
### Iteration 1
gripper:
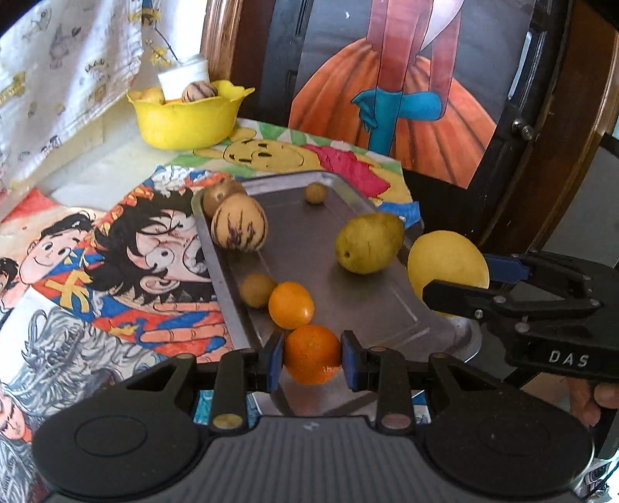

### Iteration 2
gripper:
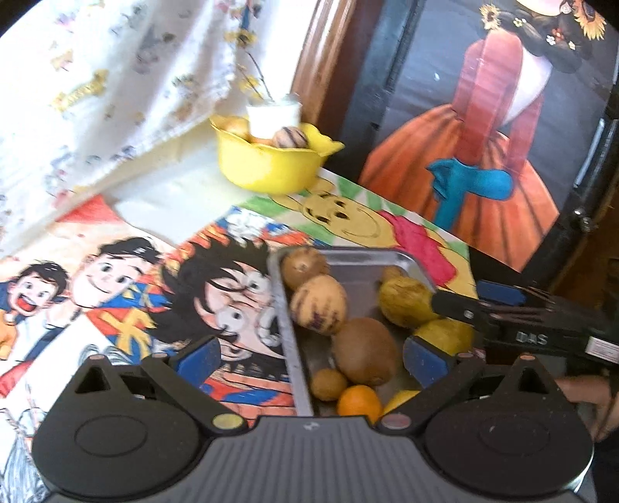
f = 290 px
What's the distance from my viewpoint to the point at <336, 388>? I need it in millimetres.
207 millimetres
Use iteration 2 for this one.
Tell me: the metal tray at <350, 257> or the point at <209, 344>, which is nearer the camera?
The point at <209, 344>
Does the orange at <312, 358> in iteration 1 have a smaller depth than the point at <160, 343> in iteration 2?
Yes
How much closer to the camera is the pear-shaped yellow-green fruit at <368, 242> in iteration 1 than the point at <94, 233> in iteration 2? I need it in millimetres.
38 millimetres
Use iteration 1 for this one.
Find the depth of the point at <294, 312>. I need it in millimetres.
198 millimetres
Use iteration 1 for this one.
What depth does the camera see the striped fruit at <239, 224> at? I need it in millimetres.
237 millimetres
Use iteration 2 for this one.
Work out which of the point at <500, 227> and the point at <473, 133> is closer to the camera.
The point at <473, 133>
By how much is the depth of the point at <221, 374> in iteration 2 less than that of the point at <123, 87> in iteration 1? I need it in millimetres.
119 millimetres
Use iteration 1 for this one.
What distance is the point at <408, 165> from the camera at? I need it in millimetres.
794 millimetres
